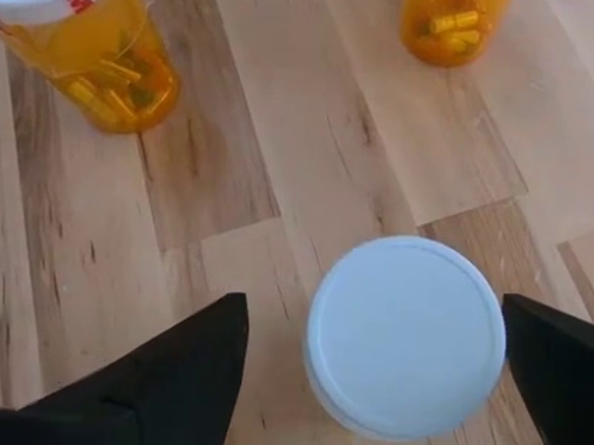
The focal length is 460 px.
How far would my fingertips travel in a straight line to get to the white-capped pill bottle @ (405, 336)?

3.0 cm

